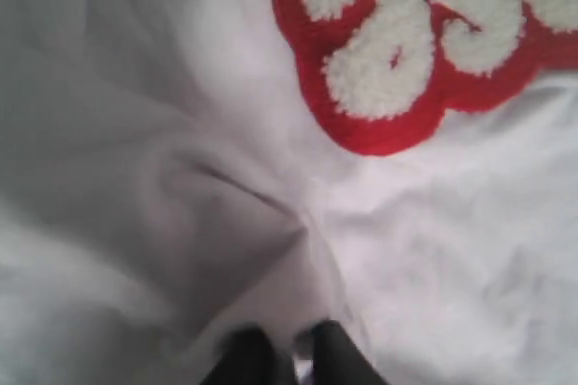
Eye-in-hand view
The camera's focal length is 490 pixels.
Input: how far to strafe and how far to raise or lower to aim at the cloth near (166, 202)
Output: left 3.3 centimeters, then up 3.0 centimeters
Input: remaining gripper advance to the cloth near (166, 202)?
Output: about 2.7 centimeters
